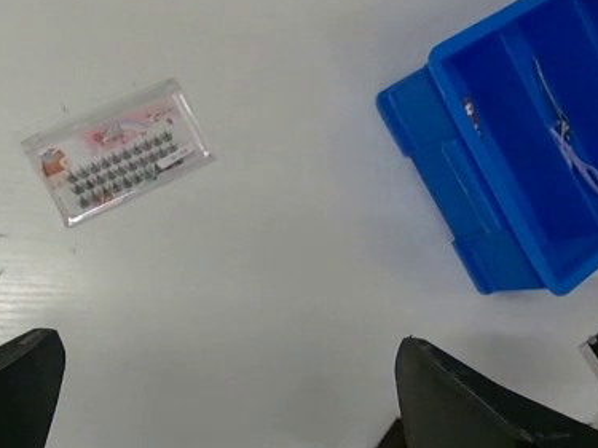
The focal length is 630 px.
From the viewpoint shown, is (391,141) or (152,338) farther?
(391,141)

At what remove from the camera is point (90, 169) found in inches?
16.69

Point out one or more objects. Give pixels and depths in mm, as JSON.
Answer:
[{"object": "card", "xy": [120, 153], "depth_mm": 434}]

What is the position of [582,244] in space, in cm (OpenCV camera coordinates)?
(22.2, 1.7, 50.9)

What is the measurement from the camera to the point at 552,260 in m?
0.512

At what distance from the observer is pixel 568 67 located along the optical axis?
563 millimetres

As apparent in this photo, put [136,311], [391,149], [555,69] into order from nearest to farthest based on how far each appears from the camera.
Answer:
[136,311]
[391,149]
[555,69]

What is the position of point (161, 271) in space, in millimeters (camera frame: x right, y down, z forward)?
(-96, 34, 433)

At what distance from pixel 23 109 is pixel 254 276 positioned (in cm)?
19.6

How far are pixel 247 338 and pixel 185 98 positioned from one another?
0.591 feet

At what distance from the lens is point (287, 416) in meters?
0.452

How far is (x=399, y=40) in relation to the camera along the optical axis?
1.763ft

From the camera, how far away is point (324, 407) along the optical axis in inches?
18.27

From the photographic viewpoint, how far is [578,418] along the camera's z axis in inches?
21.78

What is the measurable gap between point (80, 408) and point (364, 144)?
0.959 feet

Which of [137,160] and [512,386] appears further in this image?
[512,386]

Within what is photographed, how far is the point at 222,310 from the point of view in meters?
0.445

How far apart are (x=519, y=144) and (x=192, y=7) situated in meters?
0.284
